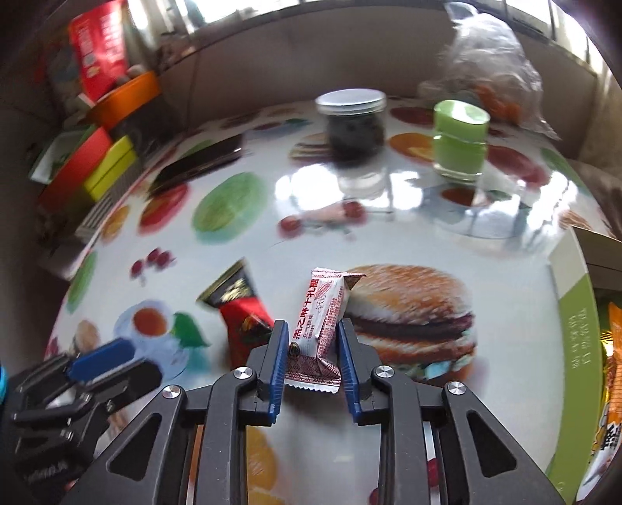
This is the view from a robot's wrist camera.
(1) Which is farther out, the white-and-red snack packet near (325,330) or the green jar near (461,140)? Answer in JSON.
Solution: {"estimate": "green jar"}
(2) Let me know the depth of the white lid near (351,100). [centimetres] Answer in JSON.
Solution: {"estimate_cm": 19.3}
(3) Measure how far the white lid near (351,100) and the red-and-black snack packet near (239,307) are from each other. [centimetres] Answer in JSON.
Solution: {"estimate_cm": 21.3}
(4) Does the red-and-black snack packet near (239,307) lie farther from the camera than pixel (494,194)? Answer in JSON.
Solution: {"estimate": false}
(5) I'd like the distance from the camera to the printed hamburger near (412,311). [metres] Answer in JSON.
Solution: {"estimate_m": 0.126}
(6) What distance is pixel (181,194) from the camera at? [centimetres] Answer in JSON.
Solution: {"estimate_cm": 26.8}
